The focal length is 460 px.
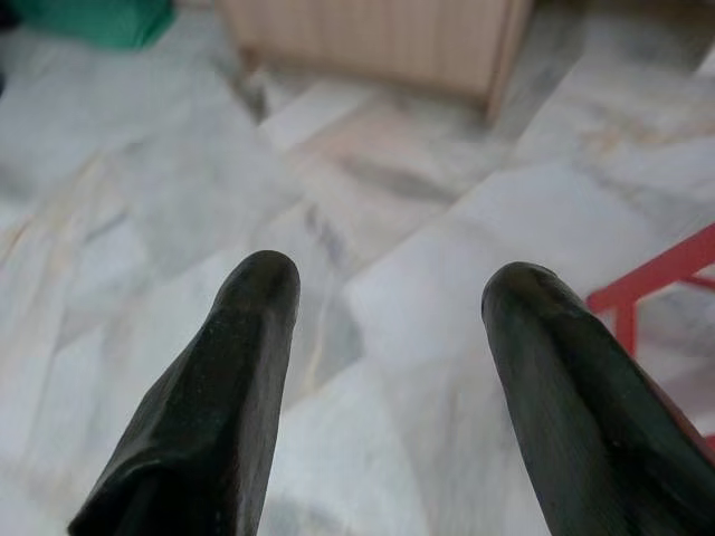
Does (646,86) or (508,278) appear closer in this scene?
(508,278)

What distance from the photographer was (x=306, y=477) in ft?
2.196

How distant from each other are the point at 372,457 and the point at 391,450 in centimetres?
3.0

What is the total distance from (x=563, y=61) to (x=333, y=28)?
0.509 metres

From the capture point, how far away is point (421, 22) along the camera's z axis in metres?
0.770

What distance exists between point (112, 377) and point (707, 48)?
1.342 metres

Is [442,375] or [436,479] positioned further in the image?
[442,375]

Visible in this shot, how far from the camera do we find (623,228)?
81.4cm

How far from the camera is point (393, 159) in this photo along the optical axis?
90.4cm

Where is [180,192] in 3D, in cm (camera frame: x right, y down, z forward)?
(-35.9, -15.2, 92.1)

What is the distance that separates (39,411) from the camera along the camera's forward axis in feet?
2.531

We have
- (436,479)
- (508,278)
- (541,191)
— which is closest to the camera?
(508,278)

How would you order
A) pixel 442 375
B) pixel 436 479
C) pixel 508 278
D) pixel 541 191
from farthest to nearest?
pixel 541 191 → pixel 442 375 → pixel 436 479 → pixel 508 278

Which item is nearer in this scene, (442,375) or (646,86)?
(442,375)

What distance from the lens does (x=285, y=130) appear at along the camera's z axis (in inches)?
37.85

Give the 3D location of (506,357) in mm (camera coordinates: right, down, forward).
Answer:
(31, 19, 94)

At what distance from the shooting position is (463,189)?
0.861 metres

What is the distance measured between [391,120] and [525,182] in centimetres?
30.3

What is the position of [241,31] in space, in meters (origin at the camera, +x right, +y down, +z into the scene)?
(-0.237, -0.485, 0.927)

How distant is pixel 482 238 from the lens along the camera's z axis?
0.818m

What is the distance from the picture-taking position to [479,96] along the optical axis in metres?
0.849

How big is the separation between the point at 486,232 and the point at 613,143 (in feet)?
1.068

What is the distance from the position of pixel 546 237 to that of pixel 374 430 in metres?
0.455
